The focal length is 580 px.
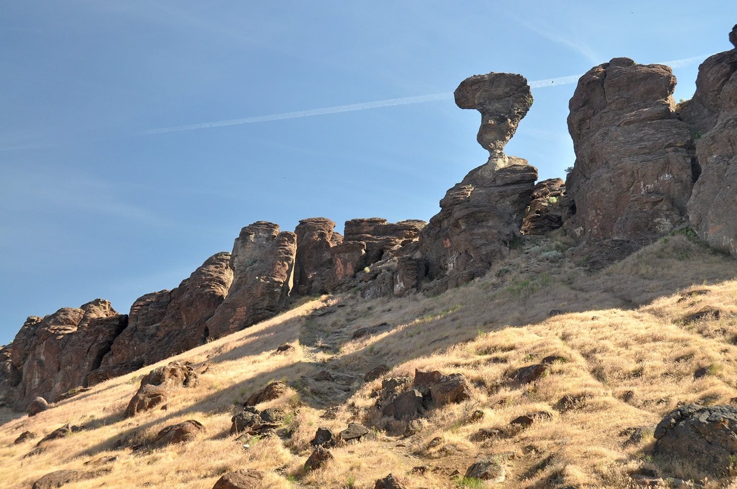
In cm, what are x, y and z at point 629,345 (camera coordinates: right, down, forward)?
(868, 338, 1928)

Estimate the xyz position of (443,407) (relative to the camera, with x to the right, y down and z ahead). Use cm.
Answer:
(225, 490, 1736)

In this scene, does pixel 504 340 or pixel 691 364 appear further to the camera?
pixel 504 340

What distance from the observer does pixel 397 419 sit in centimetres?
1767

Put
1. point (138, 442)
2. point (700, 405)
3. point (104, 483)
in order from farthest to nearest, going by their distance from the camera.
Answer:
point (138, 442) → point (104, 483) → point (700, 405)

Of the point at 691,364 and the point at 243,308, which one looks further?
the point at 243,308

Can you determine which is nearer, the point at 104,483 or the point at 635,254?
the point at 104,483

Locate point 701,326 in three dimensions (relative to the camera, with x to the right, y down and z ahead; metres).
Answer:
(11.23, 2.77, 19.52)

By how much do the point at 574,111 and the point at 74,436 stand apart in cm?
4067

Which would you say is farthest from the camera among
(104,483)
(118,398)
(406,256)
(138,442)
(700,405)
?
(406,256)

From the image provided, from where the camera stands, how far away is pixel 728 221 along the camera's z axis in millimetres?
29500

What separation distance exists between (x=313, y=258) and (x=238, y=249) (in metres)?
8.07

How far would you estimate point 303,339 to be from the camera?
3619cm

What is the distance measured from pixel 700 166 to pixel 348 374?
25.5 metres

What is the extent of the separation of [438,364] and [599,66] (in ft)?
114

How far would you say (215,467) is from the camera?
15289 millimetres

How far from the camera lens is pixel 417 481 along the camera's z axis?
12234mm

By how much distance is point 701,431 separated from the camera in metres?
10.4

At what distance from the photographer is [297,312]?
4600 centimetres

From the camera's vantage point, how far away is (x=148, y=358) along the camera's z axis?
48.5 meters

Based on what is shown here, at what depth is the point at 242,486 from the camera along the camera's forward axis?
41.8 ft

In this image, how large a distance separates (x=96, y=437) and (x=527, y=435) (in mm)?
16472

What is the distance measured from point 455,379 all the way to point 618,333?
6.81m
